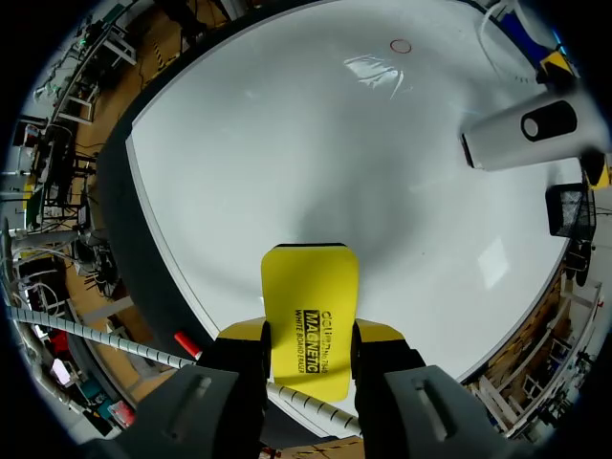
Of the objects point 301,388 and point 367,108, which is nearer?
point 301,388

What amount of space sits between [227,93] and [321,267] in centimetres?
21.2

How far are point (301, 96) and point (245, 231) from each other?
0.143 meters

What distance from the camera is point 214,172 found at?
0.576 feet

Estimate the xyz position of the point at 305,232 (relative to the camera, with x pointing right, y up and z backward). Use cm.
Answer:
(-0.5, 0.1, -17.2)

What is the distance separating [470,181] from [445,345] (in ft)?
0.605

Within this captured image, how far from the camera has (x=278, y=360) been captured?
0.303 feet

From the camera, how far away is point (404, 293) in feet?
0.554

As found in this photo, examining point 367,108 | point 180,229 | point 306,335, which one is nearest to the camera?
point 306,335

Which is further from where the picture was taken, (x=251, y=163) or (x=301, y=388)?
(x=251, y=163)

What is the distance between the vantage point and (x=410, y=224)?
0.164m

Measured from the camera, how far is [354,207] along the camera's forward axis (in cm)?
16.8

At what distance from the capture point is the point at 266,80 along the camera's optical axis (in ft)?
0.541

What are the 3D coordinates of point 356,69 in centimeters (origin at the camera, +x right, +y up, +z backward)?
(4.7, 17.4, -15.6)

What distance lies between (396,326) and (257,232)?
0.527ft

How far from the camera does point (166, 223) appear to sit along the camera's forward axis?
184mm

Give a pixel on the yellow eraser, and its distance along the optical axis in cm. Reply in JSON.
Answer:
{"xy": [312, 286], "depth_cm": 9.1}

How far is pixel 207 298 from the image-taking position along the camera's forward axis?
0.185 meters
